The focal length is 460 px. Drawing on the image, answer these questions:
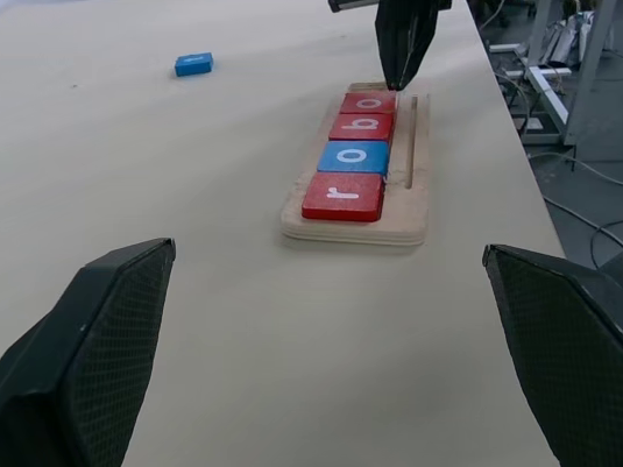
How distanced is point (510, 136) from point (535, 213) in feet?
0.224

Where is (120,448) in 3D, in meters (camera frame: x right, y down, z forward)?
(-0.030, 0.034, 0.071)

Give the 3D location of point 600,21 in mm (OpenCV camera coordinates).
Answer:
(805, -594, 1277)

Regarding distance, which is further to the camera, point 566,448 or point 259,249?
point 259,249

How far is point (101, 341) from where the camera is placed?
0.209ft

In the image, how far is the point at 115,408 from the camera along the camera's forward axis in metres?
0.068

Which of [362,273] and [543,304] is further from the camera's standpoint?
[362,273]

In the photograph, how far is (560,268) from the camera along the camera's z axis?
0.078 meters

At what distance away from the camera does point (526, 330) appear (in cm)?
8.6

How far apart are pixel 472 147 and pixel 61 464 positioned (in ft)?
0.744

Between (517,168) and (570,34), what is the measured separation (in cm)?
203.0

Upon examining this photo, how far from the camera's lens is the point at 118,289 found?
0.230 ft

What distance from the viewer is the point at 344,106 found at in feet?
0.869

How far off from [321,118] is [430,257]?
13.6 centimetres

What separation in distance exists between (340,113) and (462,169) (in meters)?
0.077

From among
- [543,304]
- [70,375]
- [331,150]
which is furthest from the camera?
[331,150]

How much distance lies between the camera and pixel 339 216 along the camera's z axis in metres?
0.188

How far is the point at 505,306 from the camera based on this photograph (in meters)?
0.095

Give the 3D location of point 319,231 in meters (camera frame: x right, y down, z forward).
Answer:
(0.003, -0.001, 0.187)

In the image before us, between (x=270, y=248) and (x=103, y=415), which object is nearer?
(x=103, y=415)

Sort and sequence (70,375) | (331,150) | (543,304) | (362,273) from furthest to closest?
(331,150)
(362,273)
(543,304)
(70,375)

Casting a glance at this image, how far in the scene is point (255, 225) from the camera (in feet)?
0.668

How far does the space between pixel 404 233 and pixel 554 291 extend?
0.339 ft
